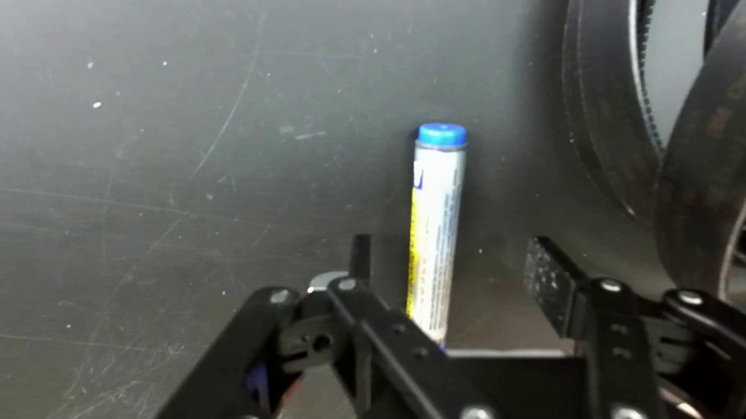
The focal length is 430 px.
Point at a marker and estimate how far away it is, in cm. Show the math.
Position in the image: (437, 221)
Endpoints: (410, 231), (456, 235)
Size in the image = √((456 − 410)² + (235 − 231)²) = 46 px
Real size ≈ 1.9 cm
Depth = focal length × real size / size in the image = 430 × 1.9 / 46 = 17.8 cm
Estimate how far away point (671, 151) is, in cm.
12.0
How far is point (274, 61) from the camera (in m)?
0.15
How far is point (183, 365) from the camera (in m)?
0.19
